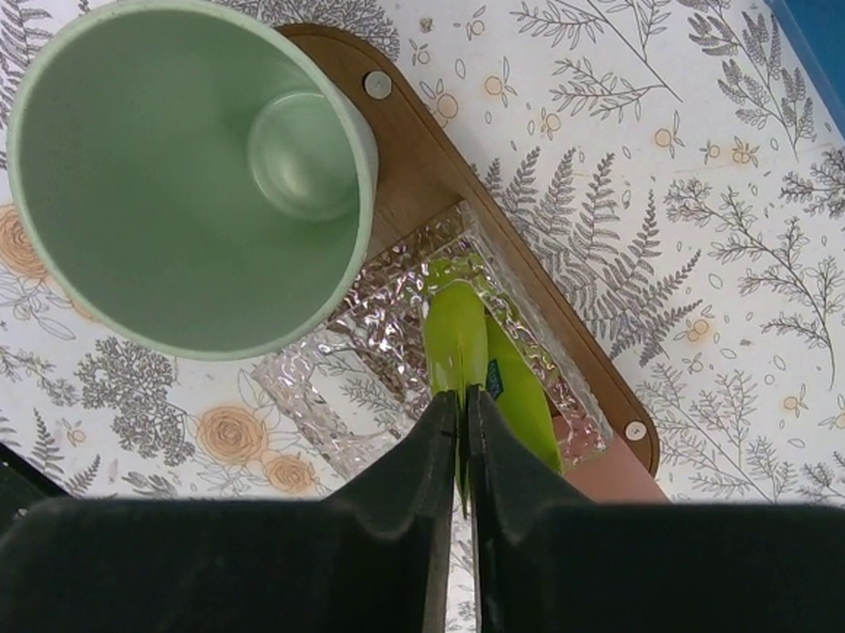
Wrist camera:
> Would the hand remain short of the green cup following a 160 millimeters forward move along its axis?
no
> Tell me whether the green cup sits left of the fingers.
yes
